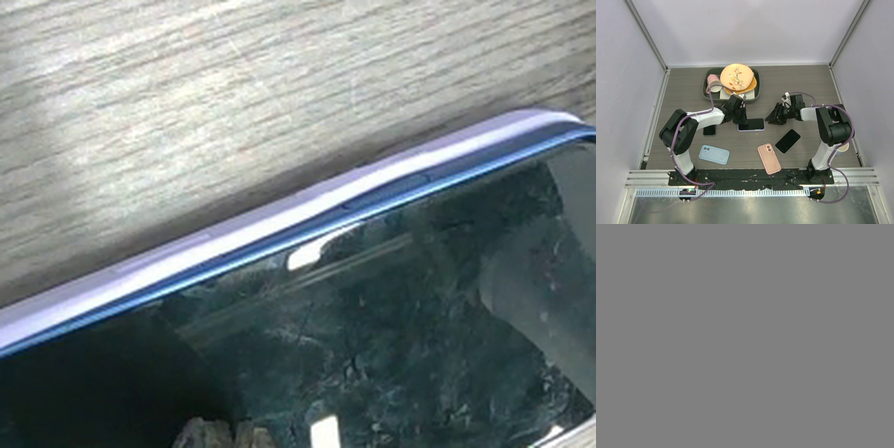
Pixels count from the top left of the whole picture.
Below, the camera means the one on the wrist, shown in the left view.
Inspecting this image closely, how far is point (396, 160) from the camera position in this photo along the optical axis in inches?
6.63

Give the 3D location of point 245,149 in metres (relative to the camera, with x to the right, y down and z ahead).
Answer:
(-0.009, -0.013, 0.155)

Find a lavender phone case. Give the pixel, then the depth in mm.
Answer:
[204, 257], 146 mm

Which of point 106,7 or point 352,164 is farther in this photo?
point 352,164

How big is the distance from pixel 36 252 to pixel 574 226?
4.23 inches

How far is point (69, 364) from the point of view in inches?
5.27

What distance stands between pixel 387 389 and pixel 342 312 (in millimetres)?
21

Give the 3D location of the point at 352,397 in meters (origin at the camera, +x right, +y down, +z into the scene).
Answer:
(0.010, 0.033, 0.164)

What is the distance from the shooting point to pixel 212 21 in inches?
5.78

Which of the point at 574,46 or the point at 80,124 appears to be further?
the point at 574,46

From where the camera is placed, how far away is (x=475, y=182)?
0.17m

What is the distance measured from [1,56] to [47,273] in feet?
0.11

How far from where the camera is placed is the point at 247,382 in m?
0.15

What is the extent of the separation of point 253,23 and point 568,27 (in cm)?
7.1

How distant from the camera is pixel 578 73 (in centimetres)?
19.0

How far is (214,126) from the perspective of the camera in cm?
15.1

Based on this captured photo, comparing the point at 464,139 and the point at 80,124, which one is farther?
the point at 464,139

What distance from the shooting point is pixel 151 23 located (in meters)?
0.14
